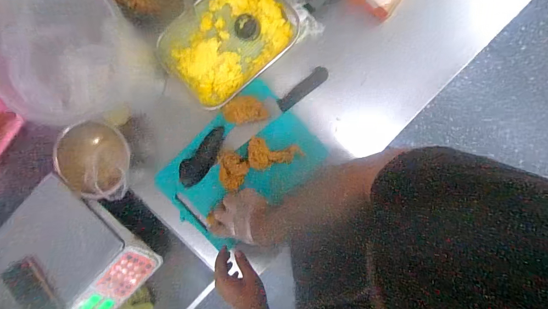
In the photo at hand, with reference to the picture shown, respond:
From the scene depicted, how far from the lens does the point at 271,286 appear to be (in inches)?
25.29

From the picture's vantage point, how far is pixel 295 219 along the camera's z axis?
0.664m

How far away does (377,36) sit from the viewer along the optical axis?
0.728 metres

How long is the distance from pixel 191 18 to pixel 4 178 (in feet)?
2.286

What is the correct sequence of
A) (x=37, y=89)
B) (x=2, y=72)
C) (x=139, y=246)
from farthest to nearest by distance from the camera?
(x=139, y=246) > (x=37, y=89) > (x=2, y=72)

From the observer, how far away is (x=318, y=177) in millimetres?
692

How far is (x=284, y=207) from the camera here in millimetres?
664

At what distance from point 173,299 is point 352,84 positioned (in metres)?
0.733

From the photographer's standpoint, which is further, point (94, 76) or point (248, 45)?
point (248, 45)

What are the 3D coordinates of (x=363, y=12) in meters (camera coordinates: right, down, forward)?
(0.201, -0.318, 0.710)

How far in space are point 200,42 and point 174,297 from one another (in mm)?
662

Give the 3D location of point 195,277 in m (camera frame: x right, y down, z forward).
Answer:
(-0.209, 0.329, 0.840)

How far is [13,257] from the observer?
2.681ft

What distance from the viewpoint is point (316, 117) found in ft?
2.578

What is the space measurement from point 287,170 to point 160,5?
1.520 feet

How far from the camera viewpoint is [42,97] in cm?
65.0

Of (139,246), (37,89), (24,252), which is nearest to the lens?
(37,89)

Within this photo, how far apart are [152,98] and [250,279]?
0.460 m

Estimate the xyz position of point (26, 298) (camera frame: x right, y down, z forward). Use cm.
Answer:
(-74.0, 42.9, 94.2)

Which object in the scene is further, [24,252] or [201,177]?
[24,252]

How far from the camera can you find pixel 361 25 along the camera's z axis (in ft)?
2.369

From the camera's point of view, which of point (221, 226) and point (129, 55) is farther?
point (221, 226)

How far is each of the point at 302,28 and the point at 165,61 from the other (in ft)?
1.053
